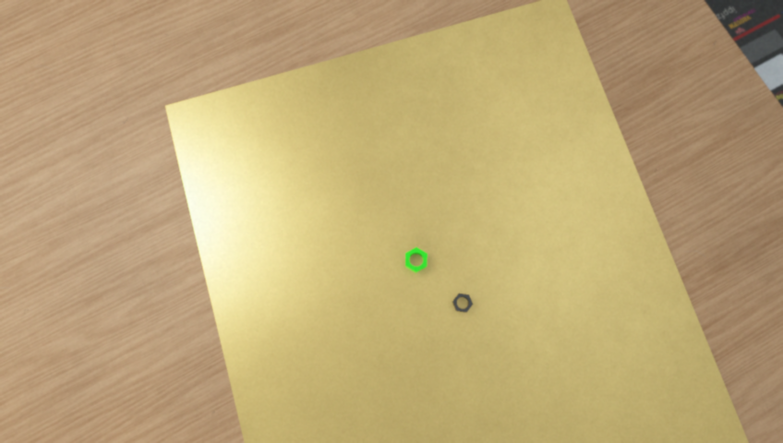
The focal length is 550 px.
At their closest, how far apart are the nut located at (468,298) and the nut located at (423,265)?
3.0 centimetres
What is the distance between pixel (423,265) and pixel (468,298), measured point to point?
4.1 centimetres
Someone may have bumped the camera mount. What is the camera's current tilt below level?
78°
